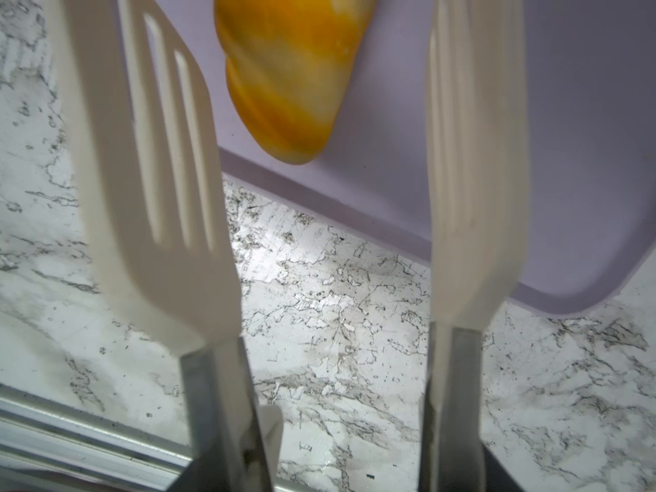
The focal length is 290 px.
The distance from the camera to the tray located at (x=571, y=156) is 0.145 m.
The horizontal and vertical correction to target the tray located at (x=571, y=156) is 0.111 m right and 0.062 m up.
